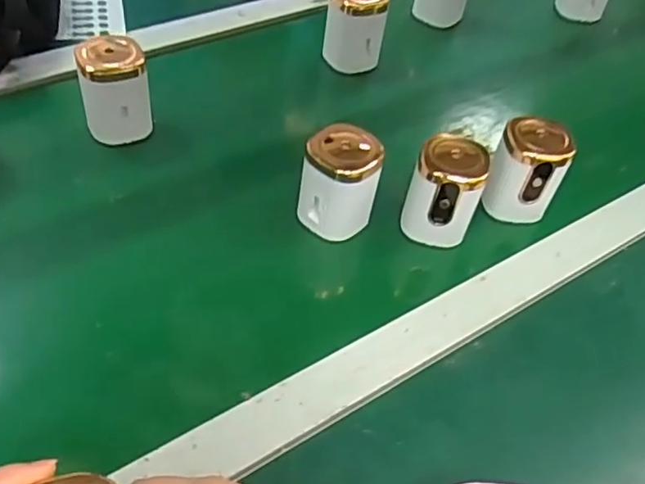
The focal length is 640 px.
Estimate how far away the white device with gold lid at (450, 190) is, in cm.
51.2
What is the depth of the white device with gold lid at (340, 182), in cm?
51.3
